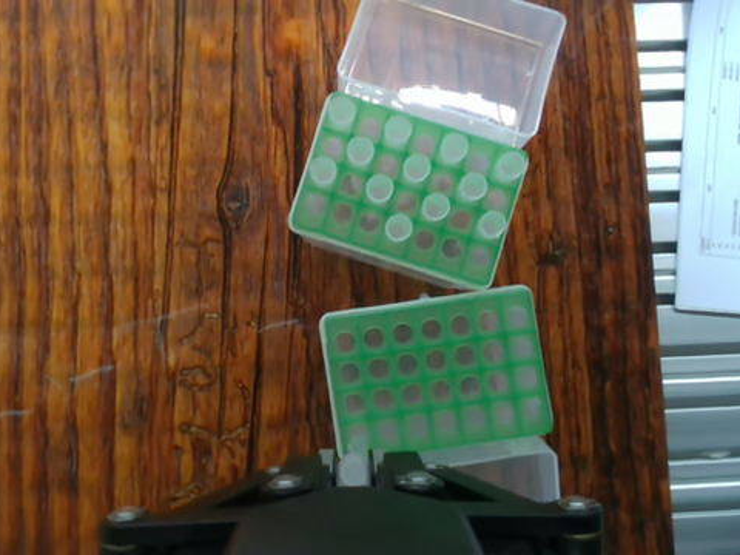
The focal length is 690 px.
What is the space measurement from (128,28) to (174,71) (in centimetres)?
4.9

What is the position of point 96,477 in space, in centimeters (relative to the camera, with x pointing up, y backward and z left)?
(-14.8, -51.9, 20.3)

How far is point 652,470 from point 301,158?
36.0cm

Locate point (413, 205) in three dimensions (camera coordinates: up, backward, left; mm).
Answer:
(41, -396, -25)

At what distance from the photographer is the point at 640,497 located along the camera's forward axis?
53.5cm

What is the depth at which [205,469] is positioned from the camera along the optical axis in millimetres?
521

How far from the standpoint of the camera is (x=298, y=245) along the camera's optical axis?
0.53 m

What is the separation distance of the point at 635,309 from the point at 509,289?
184 mm

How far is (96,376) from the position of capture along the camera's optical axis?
52.3 centimetres

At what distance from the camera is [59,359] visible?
0.52 m

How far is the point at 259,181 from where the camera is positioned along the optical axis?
53.6 centimetres

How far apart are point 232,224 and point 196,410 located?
0.14 meters

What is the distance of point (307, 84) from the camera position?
0.54 meters

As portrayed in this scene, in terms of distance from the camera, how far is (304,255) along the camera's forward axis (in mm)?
534

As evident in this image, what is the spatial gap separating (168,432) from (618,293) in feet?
1.18

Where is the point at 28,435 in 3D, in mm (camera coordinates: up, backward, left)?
(-117, -518, 253)

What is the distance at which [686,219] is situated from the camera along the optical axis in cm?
54.5

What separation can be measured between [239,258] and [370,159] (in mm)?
181
